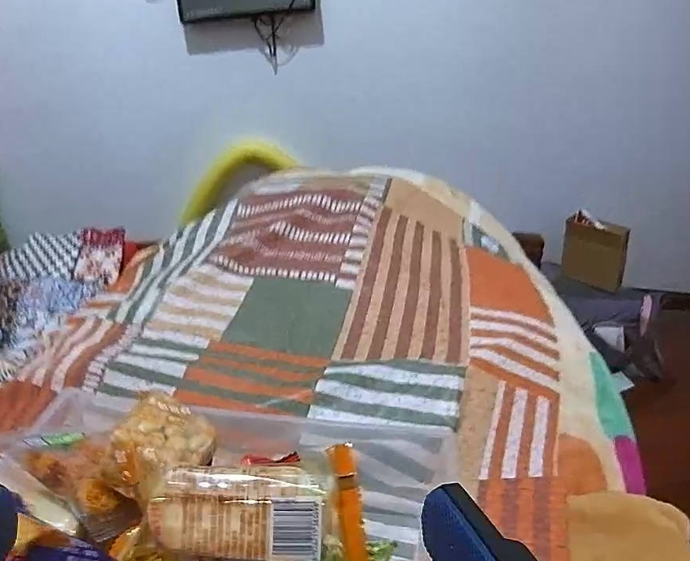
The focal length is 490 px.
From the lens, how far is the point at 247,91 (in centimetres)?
142.2

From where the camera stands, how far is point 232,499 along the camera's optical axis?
0.175 metres

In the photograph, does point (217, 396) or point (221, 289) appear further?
point (221, 289)

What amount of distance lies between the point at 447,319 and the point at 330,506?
1.056 feet

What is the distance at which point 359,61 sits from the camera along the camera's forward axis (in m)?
1.385

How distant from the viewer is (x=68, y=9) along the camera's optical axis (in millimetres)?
1245

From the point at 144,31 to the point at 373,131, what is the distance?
30.53 inches

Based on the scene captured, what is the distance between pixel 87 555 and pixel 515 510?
10.43 inches

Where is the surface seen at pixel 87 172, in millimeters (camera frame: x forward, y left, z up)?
(1510, 870, 408)

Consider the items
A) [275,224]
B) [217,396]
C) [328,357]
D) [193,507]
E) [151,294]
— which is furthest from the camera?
[275,224]

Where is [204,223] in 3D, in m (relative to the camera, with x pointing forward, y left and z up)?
(0.642, 0.188, 0.080)

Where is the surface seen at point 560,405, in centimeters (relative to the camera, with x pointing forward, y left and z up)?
(41.3, -20.5, -10.4)

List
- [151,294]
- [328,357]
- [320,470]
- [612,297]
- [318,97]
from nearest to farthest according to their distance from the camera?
[320,470], [328,357], [151,294], [612,297], [318,97]

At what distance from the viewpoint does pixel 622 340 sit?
1.302 meters

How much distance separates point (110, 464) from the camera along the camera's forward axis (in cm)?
20.4

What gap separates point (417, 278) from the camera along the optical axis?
0.535 m

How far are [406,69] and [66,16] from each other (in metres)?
1.093

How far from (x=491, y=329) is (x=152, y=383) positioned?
0.324m

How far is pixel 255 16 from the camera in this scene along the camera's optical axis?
1.301 metres

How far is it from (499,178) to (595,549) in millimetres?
1429

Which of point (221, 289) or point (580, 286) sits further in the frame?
point (580, 286)

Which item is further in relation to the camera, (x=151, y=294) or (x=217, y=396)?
(x=151, y=294)

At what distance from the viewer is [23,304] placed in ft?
2.830
